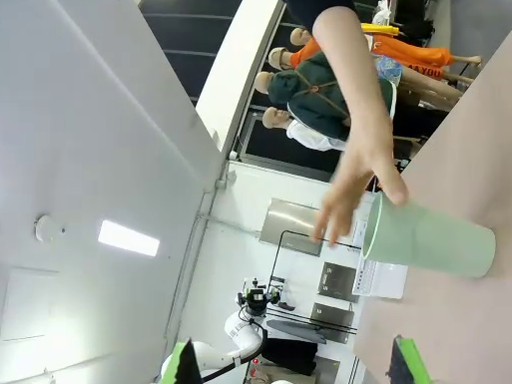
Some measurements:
So how far away from us is the pale mint tumbler near (410, 234) in this picture in cm? Round it. Number only.
40
What's the pale mint tumbler near (410, 234)'s width in cm? Round it. Number only.
7
